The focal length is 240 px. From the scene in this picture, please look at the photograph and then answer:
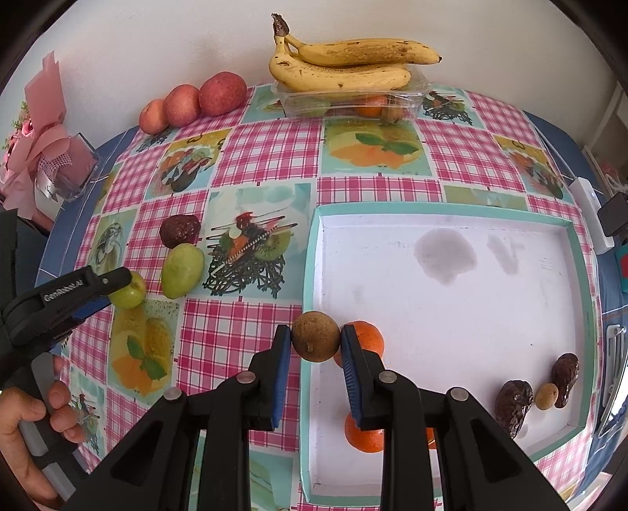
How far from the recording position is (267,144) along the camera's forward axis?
0.852 ft

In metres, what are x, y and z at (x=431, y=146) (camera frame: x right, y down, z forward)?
(0.138, -0.143, 0.228)

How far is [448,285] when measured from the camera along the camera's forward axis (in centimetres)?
17.9

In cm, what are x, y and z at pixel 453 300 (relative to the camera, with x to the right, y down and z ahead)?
(11.7, 2.5, 17.4)

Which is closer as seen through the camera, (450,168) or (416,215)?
(416,215)

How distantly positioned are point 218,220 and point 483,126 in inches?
15.26

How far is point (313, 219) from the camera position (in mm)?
183

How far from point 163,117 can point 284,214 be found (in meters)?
0.348

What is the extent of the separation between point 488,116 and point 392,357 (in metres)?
0.392

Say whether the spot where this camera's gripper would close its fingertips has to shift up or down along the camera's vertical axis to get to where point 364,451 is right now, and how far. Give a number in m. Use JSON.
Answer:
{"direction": "down", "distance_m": 0.085}

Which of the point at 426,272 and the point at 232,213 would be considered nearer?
the point at 426,272

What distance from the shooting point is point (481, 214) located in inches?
6.88

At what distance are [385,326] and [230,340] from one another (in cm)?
12.9

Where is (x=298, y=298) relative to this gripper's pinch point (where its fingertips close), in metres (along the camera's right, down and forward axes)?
(-0.013, -0.013, 0.068)

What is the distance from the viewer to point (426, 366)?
0.161m

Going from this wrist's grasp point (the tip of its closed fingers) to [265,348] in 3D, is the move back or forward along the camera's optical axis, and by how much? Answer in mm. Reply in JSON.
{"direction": "forward", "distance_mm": 59}

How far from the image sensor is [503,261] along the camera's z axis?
176 millimetres

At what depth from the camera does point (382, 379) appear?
0.235 ft

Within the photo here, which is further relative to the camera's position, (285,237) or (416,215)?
(285,237)

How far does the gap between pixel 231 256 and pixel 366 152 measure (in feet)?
0.581

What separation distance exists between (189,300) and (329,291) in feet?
0.445

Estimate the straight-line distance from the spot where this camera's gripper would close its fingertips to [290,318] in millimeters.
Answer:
67

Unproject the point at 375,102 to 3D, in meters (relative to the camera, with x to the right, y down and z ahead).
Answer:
(0.071, -0.189, 0.218)

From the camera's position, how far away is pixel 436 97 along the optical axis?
270 millimetres

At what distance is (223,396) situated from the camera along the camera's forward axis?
0.064 meters

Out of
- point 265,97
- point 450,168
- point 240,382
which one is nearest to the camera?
point 240,382

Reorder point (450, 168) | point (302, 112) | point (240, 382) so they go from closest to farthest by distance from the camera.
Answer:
point (240, 382) < point (450, 168) < point (302, 112)
